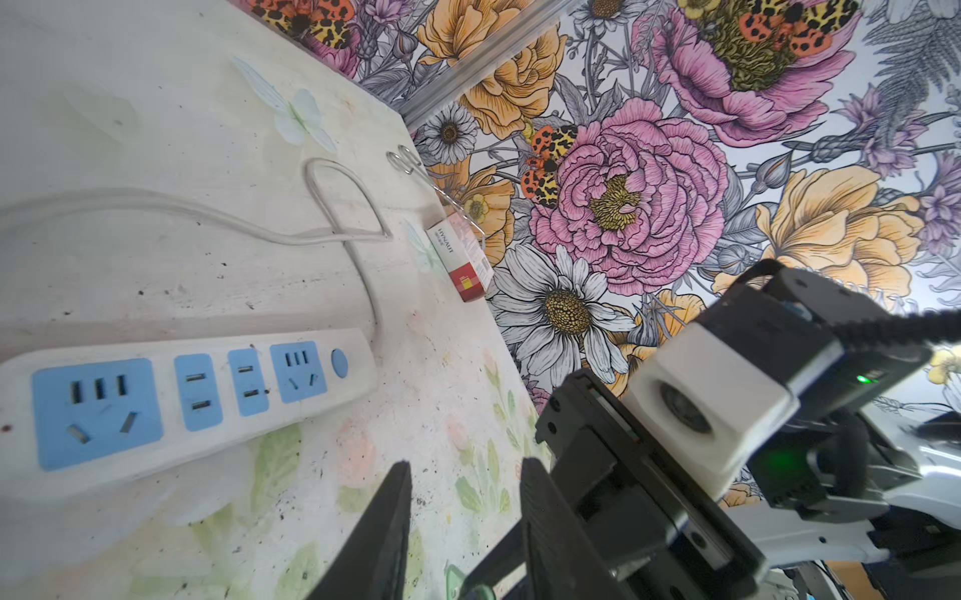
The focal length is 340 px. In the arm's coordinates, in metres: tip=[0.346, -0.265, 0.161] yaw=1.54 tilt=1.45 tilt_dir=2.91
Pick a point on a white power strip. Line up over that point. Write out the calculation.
White power strip: at (182, 394)
Spot straight below the gripper: (161, 566)
Gap right in the image ≈ -0.040 m (measured parallel to the ground, though from here the point appears right of the landing spot)
Gap up in the image ≈ 0.051 m
Image right, in the arm's axes = (cos(yaw), sin(yaw)) = (cos(1.54), sin(1.54)) = (0.031, 1.000)
Image up, in the arm's axes = (-sin(yaw), cos(yaw)) = (-1.000, 0.031)
Move = gap right · image right + gap up · image up = -0.040 · (0.031, 1.000) + 0.051 · (-1.000, 0.031) = (-0.052, -0.038) m
New position = tip + move = (0.346, -0.265) + (-0.052, -0.038) = (0.294, -0.303) m
Distance to move = √((-0.052)² + (-0.038)²) = 0.064 m
Lined up before the move (within 0.02 m)? 0.064 ≥ 0.02, so no
